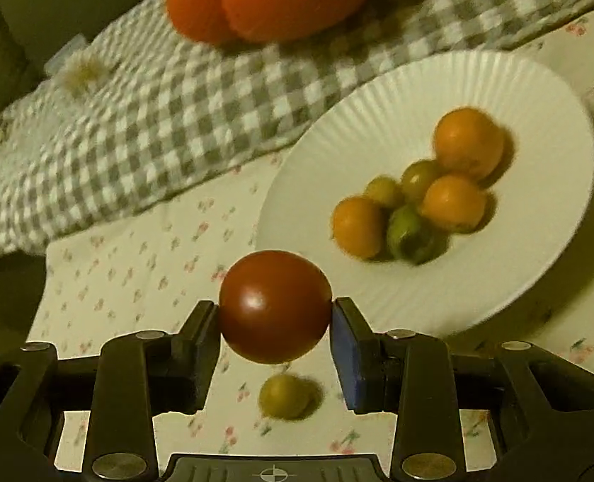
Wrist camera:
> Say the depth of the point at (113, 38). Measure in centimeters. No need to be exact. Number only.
82
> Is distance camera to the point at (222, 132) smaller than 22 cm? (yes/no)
No
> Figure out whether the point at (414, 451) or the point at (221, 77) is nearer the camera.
point at (414, 451)
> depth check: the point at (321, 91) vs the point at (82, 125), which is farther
point at (82, 125)
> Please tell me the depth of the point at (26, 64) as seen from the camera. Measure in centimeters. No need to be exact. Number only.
107
